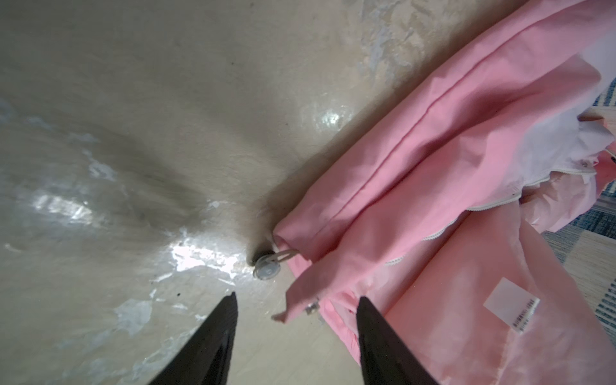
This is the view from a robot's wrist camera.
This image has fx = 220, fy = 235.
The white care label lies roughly 0.251m from the fingertips.
